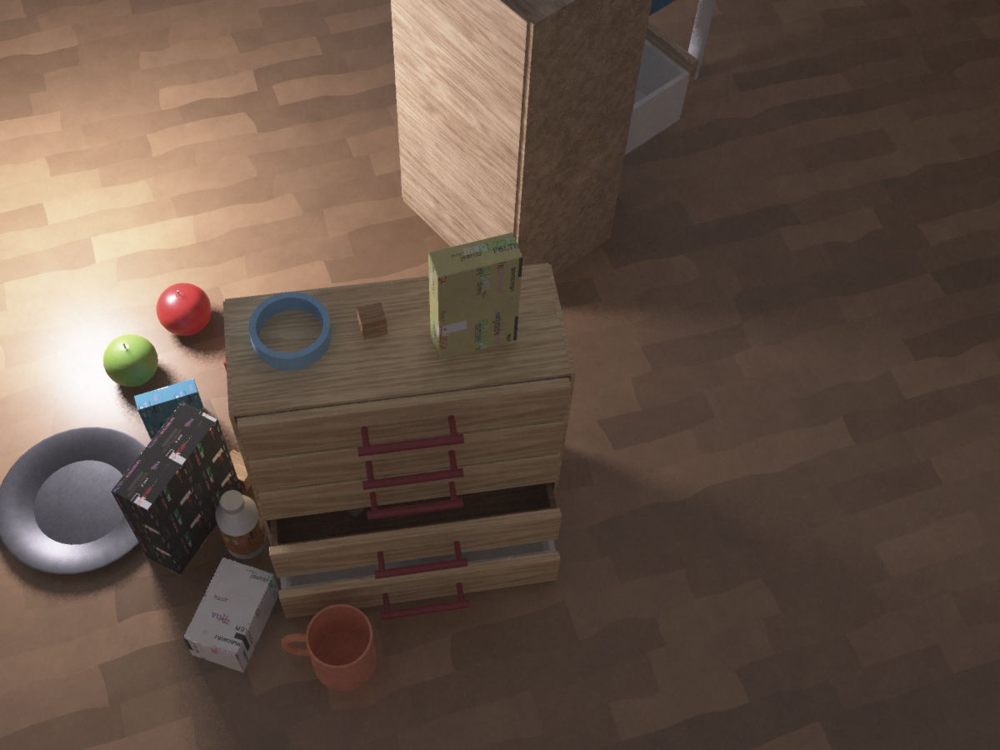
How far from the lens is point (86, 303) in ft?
6.239

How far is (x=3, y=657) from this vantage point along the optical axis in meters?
1.595

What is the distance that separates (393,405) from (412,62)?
62.2 cm

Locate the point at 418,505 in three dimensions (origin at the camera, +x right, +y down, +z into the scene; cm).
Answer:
(-10.2, 16.3, 149.4)

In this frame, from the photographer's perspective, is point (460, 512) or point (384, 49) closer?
point (460, 512)

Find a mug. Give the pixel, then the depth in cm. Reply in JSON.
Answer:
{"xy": [337, 647], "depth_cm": 161.3}

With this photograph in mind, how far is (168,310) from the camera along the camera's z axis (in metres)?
1.817

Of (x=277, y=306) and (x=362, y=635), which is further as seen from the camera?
(x=362, y=635)

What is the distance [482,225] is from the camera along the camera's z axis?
6.054ft

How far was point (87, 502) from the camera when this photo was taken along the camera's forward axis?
1.714 meters

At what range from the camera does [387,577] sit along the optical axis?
158.5cm

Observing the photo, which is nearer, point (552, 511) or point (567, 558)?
point (552, 511)

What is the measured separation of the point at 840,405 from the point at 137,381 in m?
1.068

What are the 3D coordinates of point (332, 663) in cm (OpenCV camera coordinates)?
(-22.4, 38.6, 160.1)

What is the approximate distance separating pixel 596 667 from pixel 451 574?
9.24 inches

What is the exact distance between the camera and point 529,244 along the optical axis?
182.2 centimetres

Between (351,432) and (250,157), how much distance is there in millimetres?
873

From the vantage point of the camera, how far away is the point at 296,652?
5.187 feet
